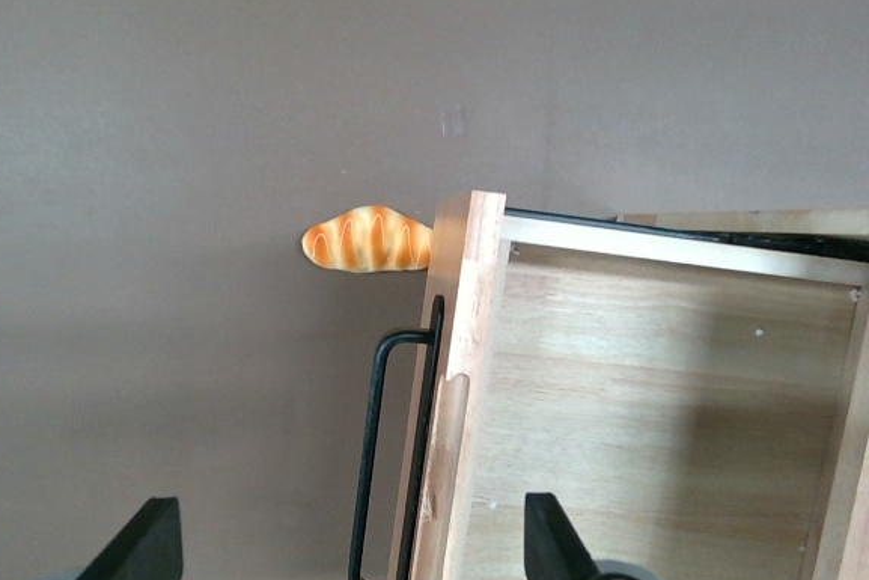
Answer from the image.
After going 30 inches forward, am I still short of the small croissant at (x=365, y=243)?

no

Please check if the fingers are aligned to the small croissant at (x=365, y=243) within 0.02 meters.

no

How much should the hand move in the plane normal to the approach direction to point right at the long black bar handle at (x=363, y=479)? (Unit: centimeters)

It's 0.3 centimeters to the left and 8.3 centimeters down in the gripper's frame.

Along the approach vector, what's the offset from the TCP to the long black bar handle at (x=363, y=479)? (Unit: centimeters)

The long black bar handle at (x=363, y=479): 15.8 centimeters.

